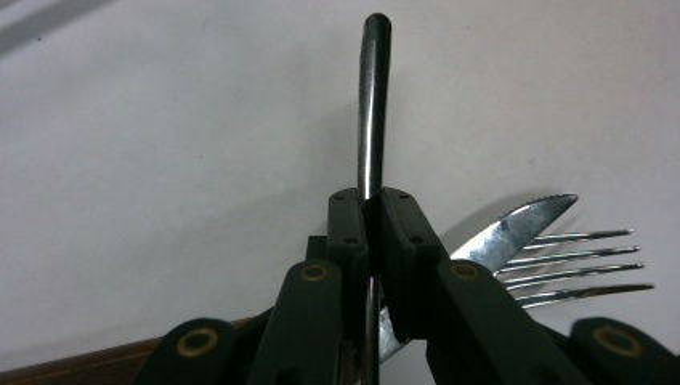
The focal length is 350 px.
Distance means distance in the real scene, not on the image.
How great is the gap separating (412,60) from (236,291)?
9.9 cm

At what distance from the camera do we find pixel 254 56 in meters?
0.117

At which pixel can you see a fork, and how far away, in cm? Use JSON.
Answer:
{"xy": [582, 275], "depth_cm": 12.5}

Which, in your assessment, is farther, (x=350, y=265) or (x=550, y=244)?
(x=550, y=244)

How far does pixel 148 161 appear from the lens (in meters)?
0.107

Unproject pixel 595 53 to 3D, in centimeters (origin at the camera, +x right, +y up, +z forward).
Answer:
(10.3, 5.6, 13.9)

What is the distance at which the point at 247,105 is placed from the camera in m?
0.114

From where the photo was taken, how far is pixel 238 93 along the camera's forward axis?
114mm

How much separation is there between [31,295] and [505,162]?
15.5 cm

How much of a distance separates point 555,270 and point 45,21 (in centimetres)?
18.8

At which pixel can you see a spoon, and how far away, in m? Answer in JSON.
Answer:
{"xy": [372, 97], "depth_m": 0.084}

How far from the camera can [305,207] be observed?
0.369 ft

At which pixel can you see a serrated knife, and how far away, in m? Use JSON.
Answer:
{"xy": [514, 230], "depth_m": 0.118}

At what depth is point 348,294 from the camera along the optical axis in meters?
0.073

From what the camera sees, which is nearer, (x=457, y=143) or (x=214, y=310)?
(x=214, y=310)

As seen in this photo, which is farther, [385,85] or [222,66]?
[222,66]

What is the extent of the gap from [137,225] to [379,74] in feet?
0.271

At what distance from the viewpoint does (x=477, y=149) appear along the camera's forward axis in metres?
0.125

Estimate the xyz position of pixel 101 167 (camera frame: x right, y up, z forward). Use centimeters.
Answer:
(-7.2, 0.8, 10.5)

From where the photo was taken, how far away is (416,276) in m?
0.073
